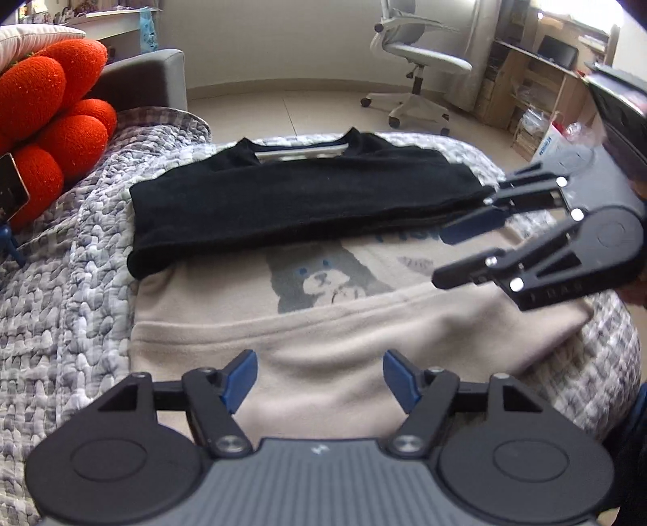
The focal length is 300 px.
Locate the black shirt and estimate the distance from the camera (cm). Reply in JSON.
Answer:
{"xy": [299, 202], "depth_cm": 27.1}

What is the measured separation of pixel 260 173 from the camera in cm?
29.4

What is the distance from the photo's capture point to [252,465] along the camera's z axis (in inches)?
2.00

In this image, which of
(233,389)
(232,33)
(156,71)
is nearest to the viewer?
(233,389)

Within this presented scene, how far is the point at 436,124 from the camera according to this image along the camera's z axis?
1.563 meters

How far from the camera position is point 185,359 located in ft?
0.553

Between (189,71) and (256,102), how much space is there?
0.561 meters

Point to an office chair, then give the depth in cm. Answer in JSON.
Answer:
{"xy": [417, 61], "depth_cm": 117.7}

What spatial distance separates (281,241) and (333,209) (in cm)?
5.9

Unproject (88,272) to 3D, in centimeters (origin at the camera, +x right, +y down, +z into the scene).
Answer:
(-21.4, -1.2, 22.1)

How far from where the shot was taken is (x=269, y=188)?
0.280 m

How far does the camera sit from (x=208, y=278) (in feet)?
0.711

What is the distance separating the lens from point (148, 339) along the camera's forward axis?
0.529 feet

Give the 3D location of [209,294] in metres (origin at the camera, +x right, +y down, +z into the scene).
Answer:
(-0.079, 0.007, 0.210)

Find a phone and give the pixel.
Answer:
(10, 190)

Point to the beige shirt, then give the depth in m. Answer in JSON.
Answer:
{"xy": [324, 344], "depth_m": 0.194}

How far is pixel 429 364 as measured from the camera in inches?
7.45

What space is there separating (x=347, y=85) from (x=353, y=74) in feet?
0.324

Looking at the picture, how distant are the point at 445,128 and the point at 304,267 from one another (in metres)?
1.667

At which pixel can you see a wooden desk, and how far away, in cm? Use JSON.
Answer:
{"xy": [538, 77], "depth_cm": 132.7}

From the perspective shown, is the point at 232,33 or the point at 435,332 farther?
the point at 232,33

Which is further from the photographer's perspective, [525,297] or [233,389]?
[525,297]
